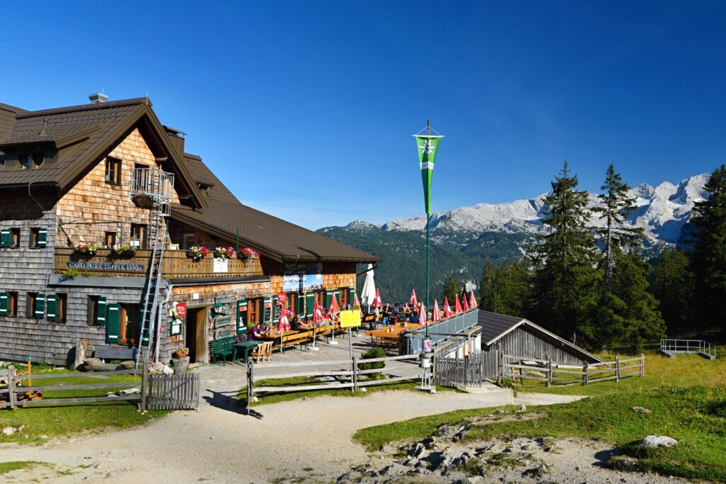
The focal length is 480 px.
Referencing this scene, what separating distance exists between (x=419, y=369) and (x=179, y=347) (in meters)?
9.11

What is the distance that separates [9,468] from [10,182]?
47.9ft

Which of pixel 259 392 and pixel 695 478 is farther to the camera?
pixel 259 392

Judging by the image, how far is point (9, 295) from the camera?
2081 centimetres

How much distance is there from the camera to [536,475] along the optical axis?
798cm

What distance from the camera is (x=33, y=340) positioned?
19922 mm

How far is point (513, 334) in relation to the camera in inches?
1193

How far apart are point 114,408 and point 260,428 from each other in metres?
4.44

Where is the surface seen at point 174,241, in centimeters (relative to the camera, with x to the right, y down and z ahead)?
(-973, -4, 2483)

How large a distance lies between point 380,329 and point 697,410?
15768 mm

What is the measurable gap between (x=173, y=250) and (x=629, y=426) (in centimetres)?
1543

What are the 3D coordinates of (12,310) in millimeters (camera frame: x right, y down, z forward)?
(-15164, 2975, 20766)

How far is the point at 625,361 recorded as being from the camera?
23.0m

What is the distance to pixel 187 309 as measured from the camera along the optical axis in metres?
18.9

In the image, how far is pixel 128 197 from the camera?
886 inches

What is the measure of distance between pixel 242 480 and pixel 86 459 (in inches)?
145

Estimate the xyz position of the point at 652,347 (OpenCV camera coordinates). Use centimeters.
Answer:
(3129, 1141, 5188)

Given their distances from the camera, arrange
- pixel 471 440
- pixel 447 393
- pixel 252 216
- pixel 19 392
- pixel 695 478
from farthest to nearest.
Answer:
1. pixel 252 216
2. pixel 447 393
3. pixel 19 392
4. pixel 471 440
5. pixel 695 478

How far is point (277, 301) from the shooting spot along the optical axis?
24281 mm

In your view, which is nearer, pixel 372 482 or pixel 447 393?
pixel 372 482

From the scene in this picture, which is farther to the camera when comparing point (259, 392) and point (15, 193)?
point (15, 193)

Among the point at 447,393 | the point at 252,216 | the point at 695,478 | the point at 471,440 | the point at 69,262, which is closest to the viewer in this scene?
the point at 695,478

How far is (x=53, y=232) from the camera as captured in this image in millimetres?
19719
